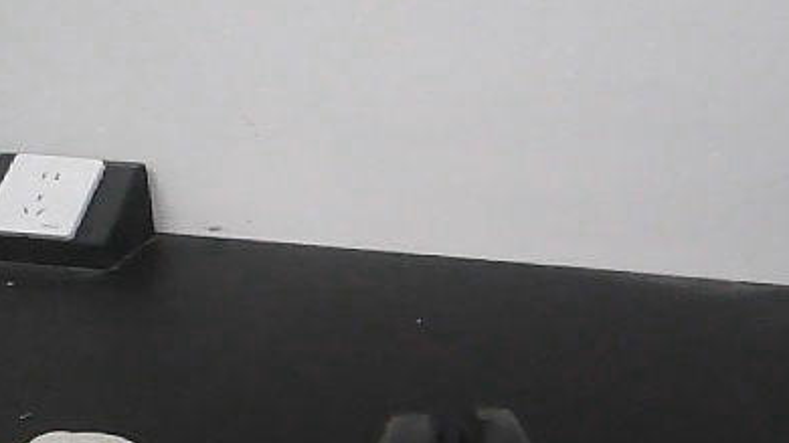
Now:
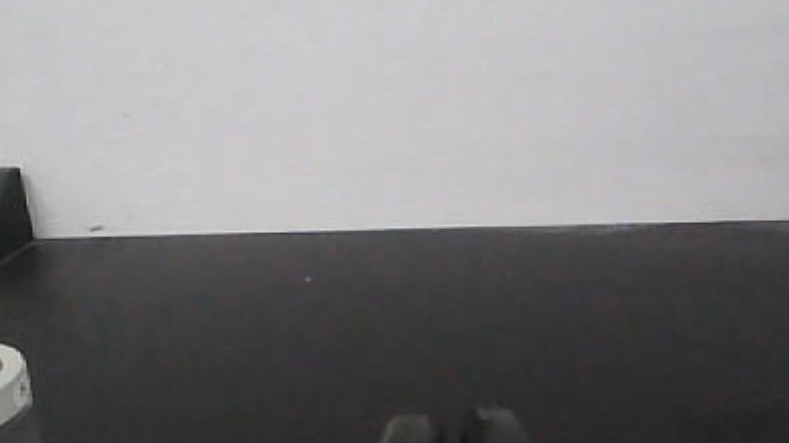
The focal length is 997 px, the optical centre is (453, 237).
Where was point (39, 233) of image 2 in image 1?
[160, 228]
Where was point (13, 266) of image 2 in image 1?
[134, 264]
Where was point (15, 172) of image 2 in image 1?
[141, 169]
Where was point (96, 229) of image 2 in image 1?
[213, 229]
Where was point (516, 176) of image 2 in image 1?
[639, 221]
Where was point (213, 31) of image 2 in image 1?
[344, 48]
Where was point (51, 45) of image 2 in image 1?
[183, 48]
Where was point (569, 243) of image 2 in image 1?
[688, 302]
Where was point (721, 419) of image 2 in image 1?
out of view
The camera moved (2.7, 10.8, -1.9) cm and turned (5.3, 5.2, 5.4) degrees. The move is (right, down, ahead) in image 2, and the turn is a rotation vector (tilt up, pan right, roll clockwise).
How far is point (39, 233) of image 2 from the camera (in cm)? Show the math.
Same point in image 1: (160, 228)
Lens distortion: small
Corrected for the turn = (160, 228) rotated by (-5.3, -5.2, -5.4) degrees = (62, 355)
Shift in y = 355 - 233 = 122 px
Pixels from centre = 355 - 237 = 118 px
Depth = (focal length * move down - pixels from centre * move ahead) / shift = (997 * 10.8 - 118 * (-1.9)) / 122 = (10767.6 - (-224.2)) / 122 = 10991.8 / 122 = 90.1 cm
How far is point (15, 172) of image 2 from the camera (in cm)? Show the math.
Same point in image 1: (141, 169)
Lens distortion: small
Corrected for the turn = (141, 169) rotated by (-5.3, -5.2, -5.4) degrees = (38, 296)
Shift in y = 296 - 172 = 124 px
Pixels from centre = 296 - 237 = 59 px
Depth = (focal length * move down - pixels from centre * move ahead) / shift = (997 * 10.8 - 59 * (-1.9)) / 124 = (10767.6 - (-112.1)) / 124 = 10879.7 / 124 = 87.7 cm
